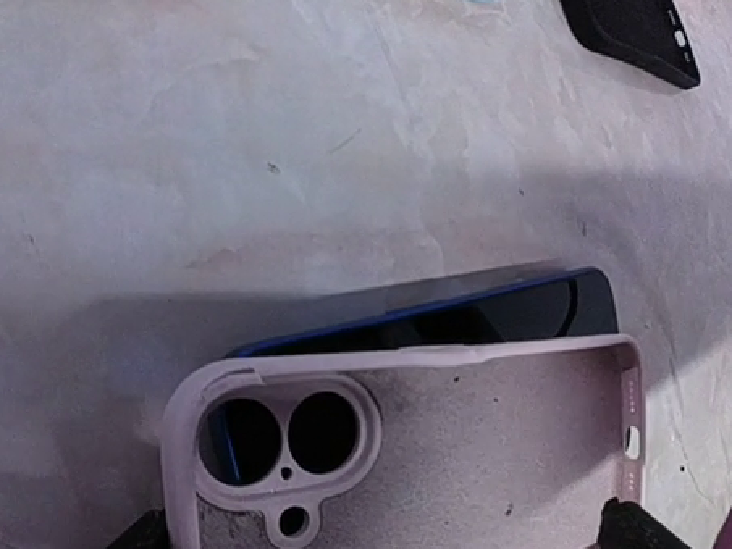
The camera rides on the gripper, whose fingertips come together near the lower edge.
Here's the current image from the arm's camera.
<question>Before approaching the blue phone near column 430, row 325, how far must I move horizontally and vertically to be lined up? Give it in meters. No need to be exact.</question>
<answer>0.01 m to the right and 0.01 m up.</answer>
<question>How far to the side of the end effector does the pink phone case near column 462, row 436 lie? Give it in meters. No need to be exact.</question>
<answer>0.02 m to the right.</answer>
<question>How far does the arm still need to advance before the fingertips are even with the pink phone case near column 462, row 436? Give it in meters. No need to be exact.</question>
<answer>Approximately 0.03 m.</answer>
